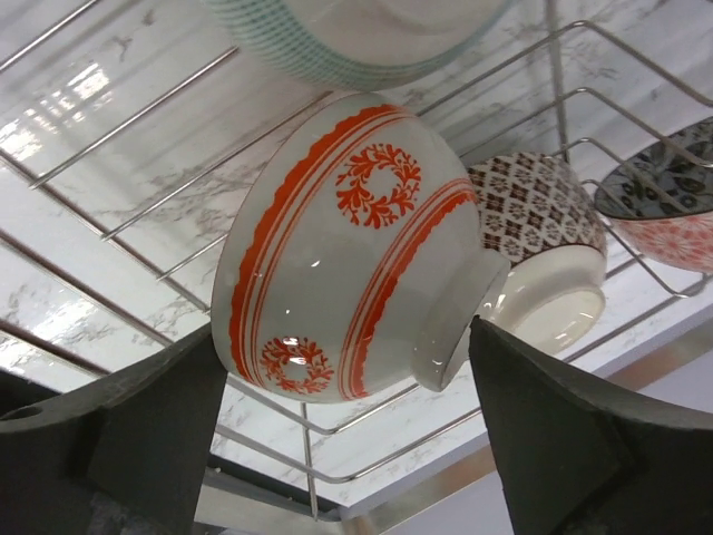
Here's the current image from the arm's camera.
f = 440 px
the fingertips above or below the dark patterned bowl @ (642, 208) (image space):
Below
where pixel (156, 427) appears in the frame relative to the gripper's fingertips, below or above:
Below
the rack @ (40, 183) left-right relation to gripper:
Left
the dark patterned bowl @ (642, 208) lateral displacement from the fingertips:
16 cm to the right
